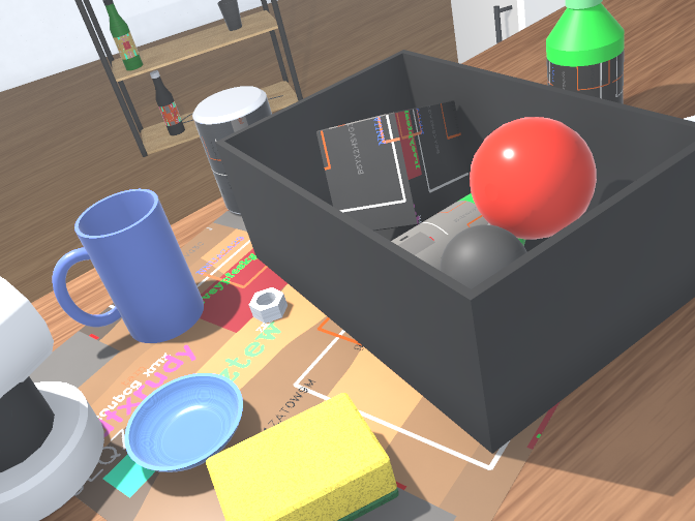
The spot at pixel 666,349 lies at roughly 0.445 m from the camera.
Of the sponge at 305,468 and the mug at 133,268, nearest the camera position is the sponge.
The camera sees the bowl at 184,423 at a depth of 0.473 m.
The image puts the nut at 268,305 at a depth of 0.544 m.
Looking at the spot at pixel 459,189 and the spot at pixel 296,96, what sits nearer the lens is the spot at pixel 459,189.
